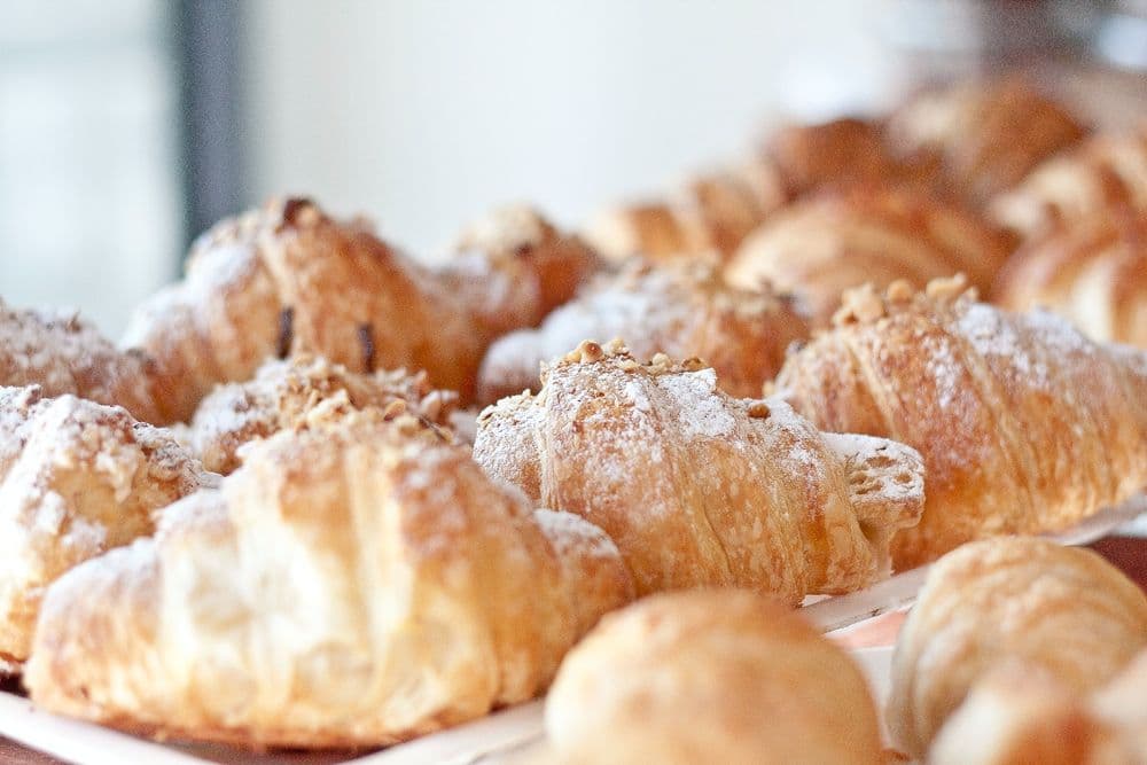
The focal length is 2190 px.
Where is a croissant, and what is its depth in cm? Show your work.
Pixel: (327, 598)
Opposite edges: (33, 648), (616, 552)
Size in pixels = sqrt((616 - 33)**2 + (648 - 552)**2) = 591 px
Actual size ~ 12.0 cm
Distance from the camera = focal length * actual size / size in pixels = 2190 * 12.0 / 591 = 44.5 cm
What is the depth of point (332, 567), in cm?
43.7
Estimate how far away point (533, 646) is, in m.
0.454
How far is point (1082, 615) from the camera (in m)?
0.442
